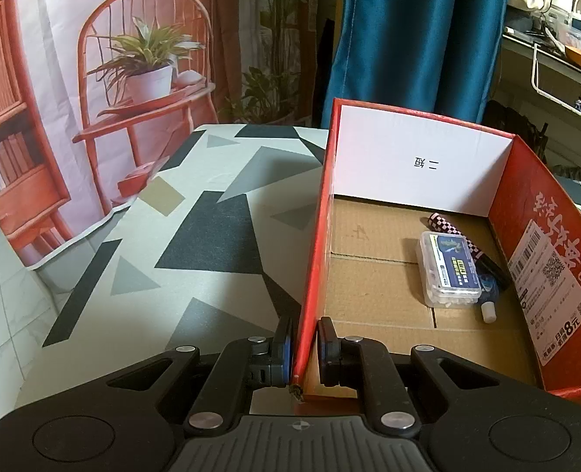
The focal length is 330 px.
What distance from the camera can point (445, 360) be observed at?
3.12 inches

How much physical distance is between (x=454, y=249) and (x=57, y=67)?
31.67 inches

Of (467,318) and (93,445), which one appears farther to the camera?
(467,318)

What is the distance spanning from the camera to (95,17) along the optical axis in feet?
1.672

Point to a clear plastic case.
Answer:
(450, 268)

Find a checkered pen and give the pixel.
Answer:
[468,246]

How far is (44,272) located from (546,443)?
3.150ft

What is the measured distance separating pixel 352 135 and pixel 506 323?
23.4 centimetres

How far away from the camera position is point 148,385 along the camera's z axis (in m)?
0.077

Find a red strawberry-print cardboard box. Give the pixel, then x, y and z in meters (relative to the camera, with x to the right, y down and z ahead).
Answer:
(547, 232), at (0.224, -0.006, 0.220)

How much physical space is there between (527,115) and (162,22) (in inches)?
46.73

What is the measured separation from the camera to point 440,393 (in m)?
0.065

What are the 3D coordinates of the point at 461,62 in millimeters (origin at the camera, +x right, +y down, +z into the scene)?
(375, -390, 576)

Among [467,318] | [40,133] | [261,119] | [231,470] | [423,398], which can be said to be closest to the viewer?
[231,470]

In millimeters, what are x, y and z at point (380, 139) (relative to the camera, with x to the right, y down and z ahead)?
(92, -100, 317)

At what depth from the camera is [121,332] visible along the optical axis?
237mm

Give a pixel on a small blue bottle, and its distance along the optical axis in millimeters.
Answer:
(487, 297), 249 millimeters

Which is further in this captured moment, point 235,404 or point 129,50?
point 129,50

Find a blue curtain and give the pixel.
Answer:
(420, 32)

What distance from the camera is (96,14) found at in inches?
19.92

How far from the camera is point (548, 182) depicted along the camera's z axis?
222 mm

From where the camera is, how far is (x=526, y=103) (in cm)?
85.5
